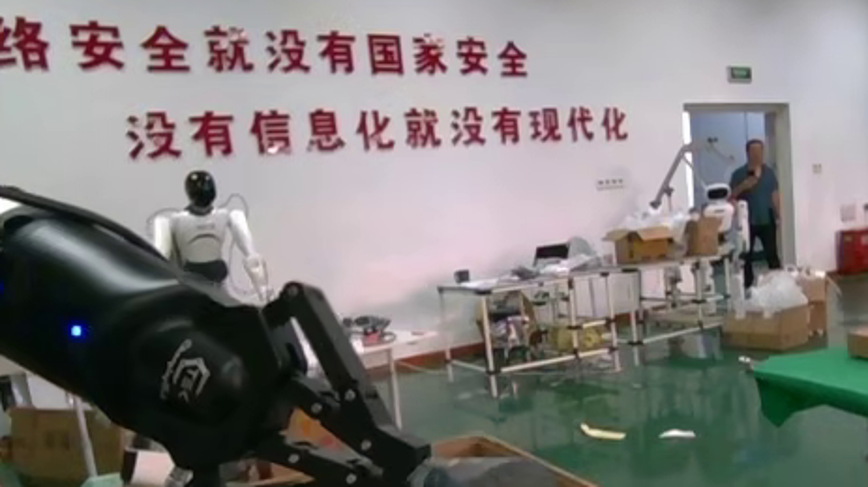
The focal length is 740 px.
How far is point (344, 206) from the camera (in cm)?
531.6
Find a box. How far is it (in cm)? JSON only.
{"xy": [780, 332], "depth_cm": 475.5}
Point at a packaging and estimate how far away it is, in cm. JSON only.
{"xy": [653, 244], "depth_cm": 480.4}
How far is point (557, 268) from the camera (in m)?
4.502
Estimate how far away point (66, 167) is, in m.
4.467
